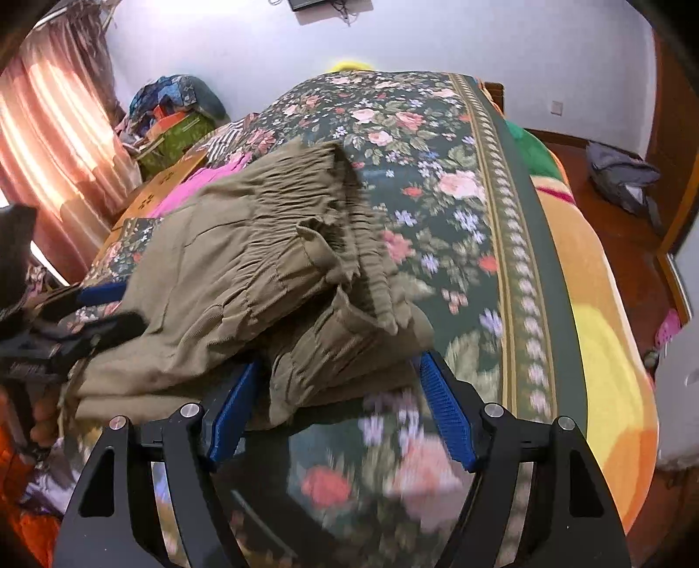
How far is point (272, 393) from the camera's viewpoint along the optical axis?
0.366 ft

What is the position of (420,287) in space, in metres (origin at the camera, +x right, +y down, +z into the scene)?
(0.053, -0.002, 0.176)

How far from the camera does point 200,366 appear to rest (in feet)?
0.344

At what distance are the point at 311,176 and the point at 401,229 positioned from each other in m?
0.105

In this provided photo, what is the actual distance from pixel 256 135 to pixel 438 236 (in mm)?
576

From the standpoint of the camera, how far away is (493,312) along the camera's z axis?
163 mm

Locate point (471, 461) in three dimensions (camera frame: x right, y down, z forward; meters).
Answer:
(0.036, 0.048, 0.058)

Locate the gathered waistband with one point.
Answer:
[279, 218]

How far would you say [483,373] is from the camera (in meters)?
0.135

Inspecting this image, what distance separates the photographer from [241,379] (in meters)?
0.094

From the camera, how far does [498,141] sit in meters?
0.281

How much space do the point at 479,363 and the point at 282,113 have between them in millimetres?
742

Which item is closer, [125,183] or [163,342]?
[163,342]

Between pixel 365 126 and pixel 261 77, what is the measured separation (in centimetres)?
148.0

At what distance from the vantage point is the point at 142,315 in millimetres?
137

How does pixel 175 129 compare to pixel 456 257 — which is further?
pixel 175 129

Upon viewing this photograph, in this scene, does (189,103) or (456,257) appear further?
(189,103)

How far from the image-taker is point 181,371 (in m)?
0.106
